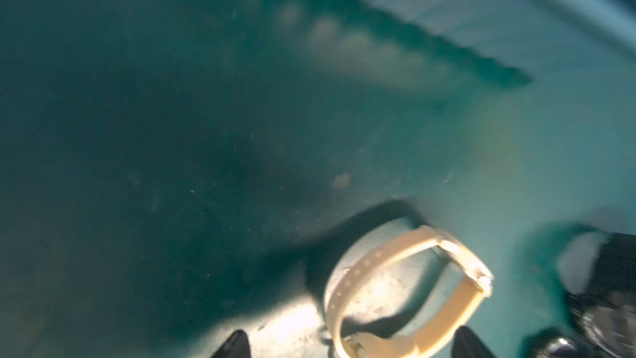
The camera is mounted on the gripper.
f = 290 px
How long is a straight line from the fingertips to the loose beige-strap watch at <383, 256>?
It's 3.2 cm.

